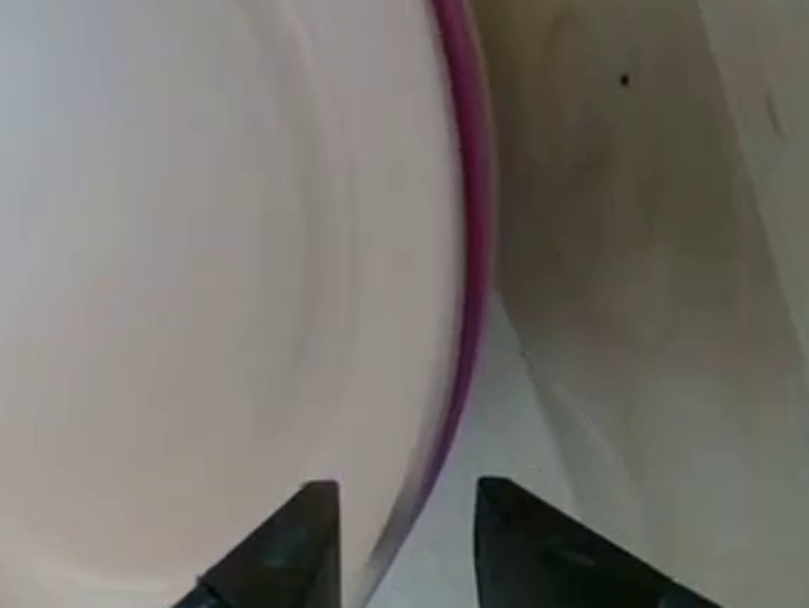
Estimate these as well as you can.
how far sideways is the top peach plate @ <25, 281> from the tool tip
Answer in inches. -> left by 3.0 inches
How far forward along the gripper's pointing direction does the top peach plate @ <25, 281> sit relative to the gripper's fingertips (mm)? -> 68 millimetres
